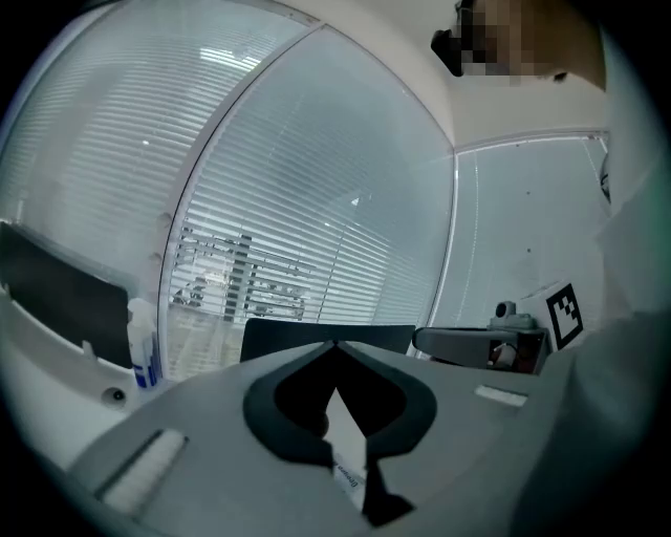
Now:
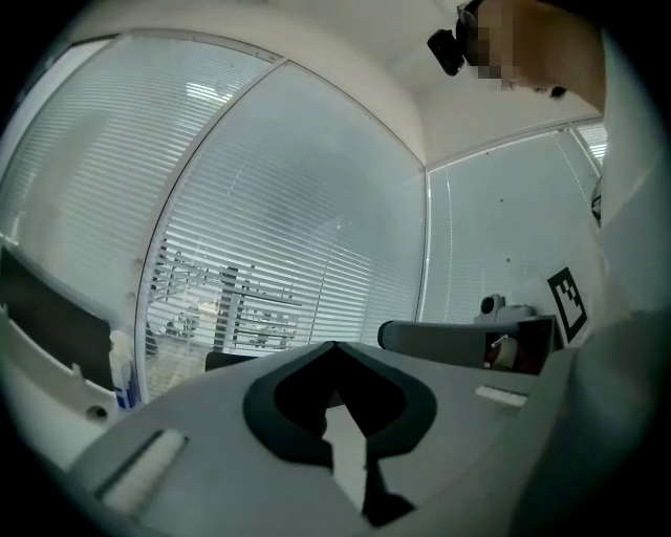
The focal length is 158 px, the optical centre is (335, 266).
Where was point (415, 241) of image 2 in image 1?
[442, 221]
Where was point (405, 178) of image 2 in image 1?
[438, 157]
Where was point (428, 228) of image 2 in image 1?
[454, 209]
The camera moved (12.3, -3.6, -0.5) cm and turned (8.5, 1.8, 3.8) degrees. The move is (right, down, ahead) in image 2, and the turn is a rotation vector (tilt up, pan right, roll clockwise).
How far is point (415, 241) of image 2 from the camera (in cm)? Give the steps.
Match in image 1: (442, 221)
Lens distortion: too large to triangulate
Estimated depth: about 89.6 cm
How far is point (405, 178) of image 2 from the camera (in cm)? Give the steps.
Match in image 1: (438, 157)
Lens distortion: too large to triangulate
Estimated depth: about 87.7 cm
